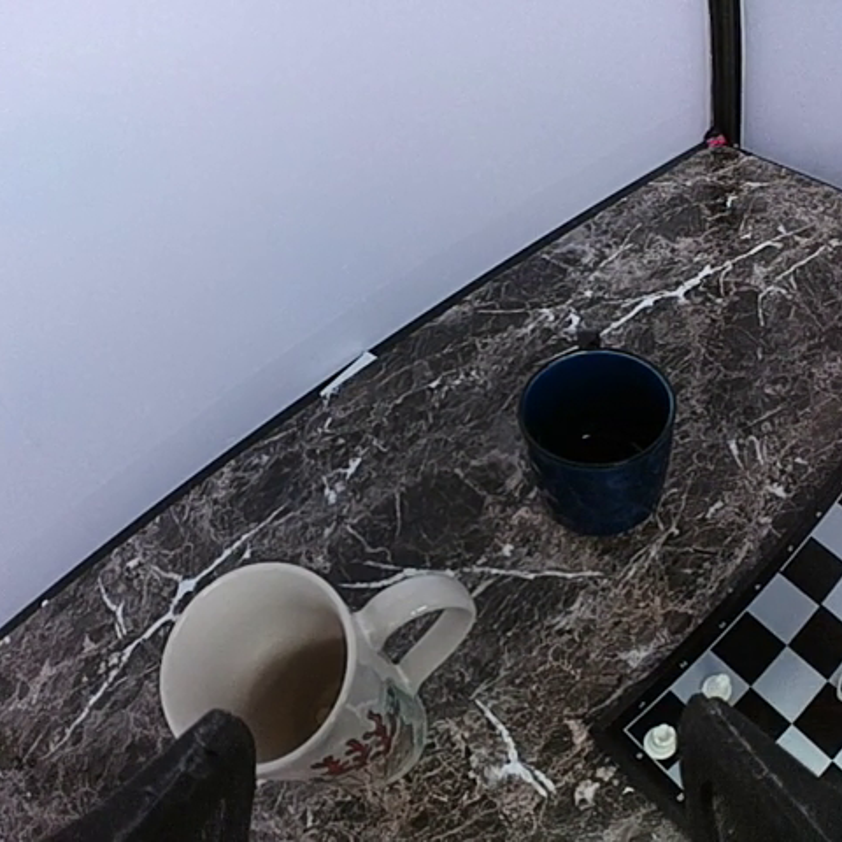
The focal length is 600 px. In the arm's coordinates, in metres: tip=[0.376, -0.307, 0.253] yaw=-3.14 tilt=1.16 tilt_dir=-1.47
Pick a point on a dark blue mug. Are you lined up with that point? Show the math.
Dark blue mug: at (599, 404)
Going straight down, the gripper lands at: (560, 821)
Gap right in the image ≈ 0.050 m
Gap up in the image ≈ 0.240 m
Image right, in the arm's axes = (cos(yaw), sin(yaw)) = (cos(-3.14), sin(-3.14)) = (-1.000, -0.002)
Image up, in the arm's axes = (-sin(yaw), cos(yaw)) = (0.002, -1.000)
Move = gap right × image right + gap up × image up = 0.050 × (-1.000, -0.002) + 0.240 × (0.002, -1.000) = (-0.050, -0.240) m
New position = tip + move = (0.376, -0.307) + (-0.050, -0.240) = (0.326, -0.547) m
Length of the move = √((-0.050)² + (-0.240)²) = 0.245 m
Lined up (within 0.02 m)? 0.245 ≥ 0.02, so no
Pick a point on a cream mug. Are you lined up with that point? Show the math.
Cream mug: at (267, 648)
Going straight down, the gripper lands at: (560, 821)
Gap right in the image ≈ -0.133 m
Gap up in the image ≈ 0.080 m
Image right, in the arm's axes = (cos(yaw), sin(yaw)) = (cos(-3.14), sin(-3.14)) = (-1.000, -0.002)
Image up, in the arm's axes = (-sin(yaw), cos(yaw)) = (0.002, -1.000)
Move = gap right × image right + gap up × image up = -0.133 × (-1.000, -0.002) + 0.080 × (0.002, -1.000) = (0.133, -0.080) m
New position = tip + move = (0.376, -0.307) + (0.133, -0.080) = (0.509, -0.387) m
Length of the move = √(0.133² + (-0.080)²) = 0.155 m
Lined up (within 0.02 m)? 0.155 ≥ 0.02, so no
